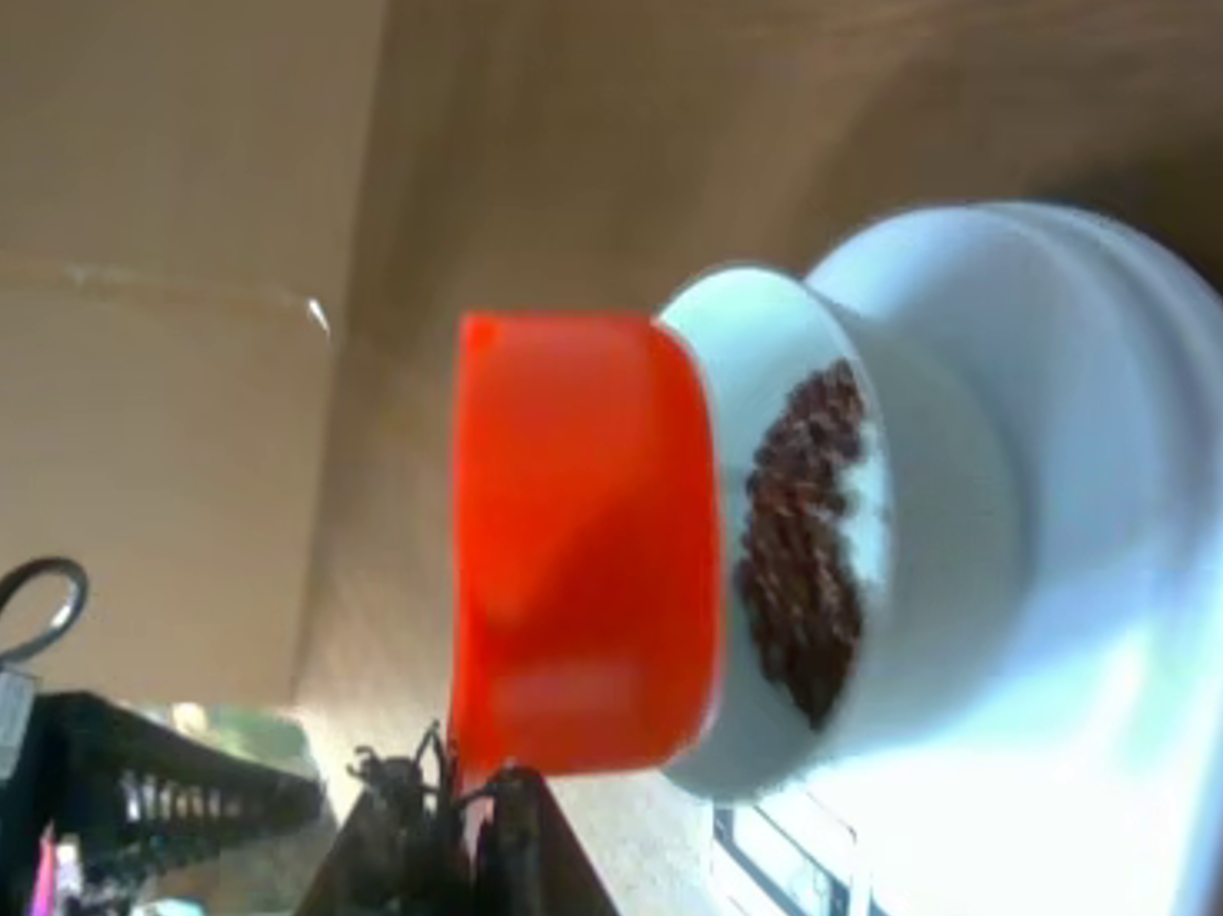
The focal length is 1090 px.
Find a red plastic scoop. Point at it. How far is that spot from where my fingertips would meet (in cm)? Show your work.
Where the fingertips would meet: pixel (474, 817), depth ≈ 9.5 cm
Red plastic scoop: pixel (588, 454), depth ≈ 11.9 cm
Ahead = object depth − fingertip depth = 11.9 − 9.5 = 2.4 cm
Right of the fingertips ≈ 1.2 cm
Down from the fingertips ≈ -3.1 cm
Straight-line distance = √(ahead² + right² + down²) = √(2.4² + 1.2² + (-3.1)²) = 4.1 cm
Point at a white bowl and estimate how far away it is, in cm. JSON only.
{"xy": [764, 334], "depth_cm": 26.9}
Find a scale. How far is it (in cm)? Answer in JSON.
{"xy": [971, 877], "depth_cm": 24.3}
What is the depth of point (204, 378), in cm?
102.7
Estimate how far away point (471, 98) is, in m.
0.723
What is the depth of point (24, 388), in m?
0.981
